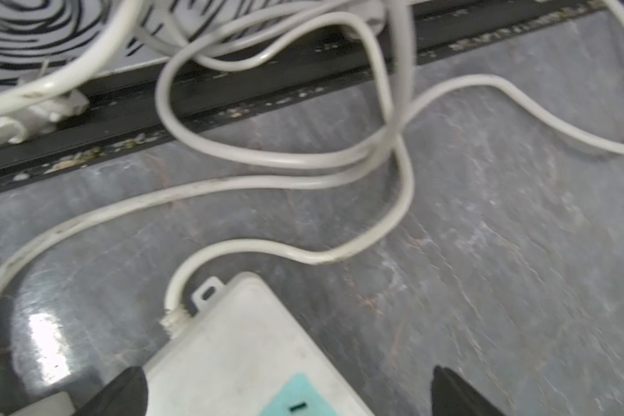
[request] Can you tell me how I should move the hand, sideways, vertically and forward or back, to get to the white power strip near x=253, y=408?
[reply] 0.015 m left; 0.045 m down; 0.018 m forward
